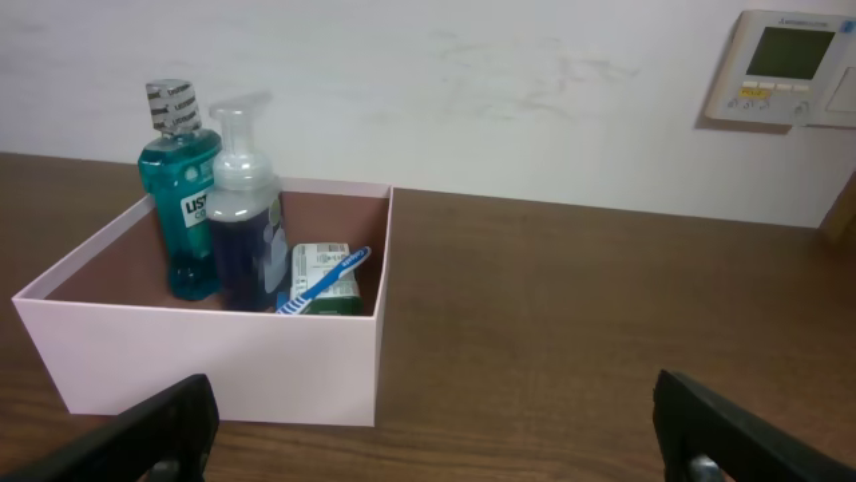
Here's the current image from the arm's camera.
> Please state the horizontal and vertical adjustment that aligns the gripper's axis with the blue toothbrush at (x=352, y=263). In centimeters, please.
Left 6.5 cm, then down 10.8 cm
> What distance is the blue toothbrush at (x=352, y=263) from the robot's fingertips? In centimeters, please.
29.8 cm
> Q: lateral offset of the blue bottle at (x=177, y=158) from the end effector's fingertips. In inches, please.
Left 7.2 in
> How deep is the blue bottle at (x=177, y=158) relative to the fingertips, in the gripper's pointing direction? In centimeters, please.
23.9 cm
